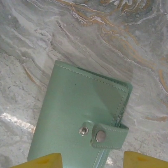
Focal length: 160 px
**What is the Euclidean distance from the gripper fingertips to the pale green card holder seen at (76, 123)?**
2.3 inches

